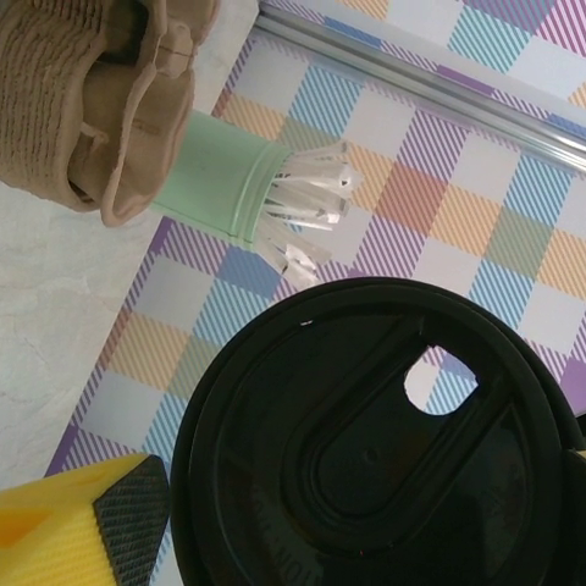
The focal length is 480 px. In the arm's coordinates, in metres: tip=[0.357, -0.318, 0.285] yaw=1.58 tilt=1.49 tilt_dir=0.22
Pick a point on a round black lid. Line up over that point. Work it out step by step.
Round black lid: pixel (313, 476)
Where the gripper would land: (361, 475)
Error right in the image ≈ -0.006 m
Error up in the image ≈ -0.005 m
Image right, in the arm's axes = (cos(yaw), sin(yaw)) = (cos(1.58), sin(1.58)) = (-0.009, 1.000)
Image up, in the arm's axes = (-sin(yaw), cos(yaw)) = (-1.000, -0.009)
Move = error right * image right + error up * image up = -0.006 * (-0.009, 1.000) + (-0.005) * (-1.000, -0.009) = (0.005, -0.006) m
Goal = tip + move = (0.357, -0.318) + (0.005, -0.006) = (0.362, -0.324) m
Distance to move = sqrt(0.005^2 + (-0.006)^2) = 0.008 m
Lined up to begin with (within 0.02 m)? 0.008 < 0.02, so yes
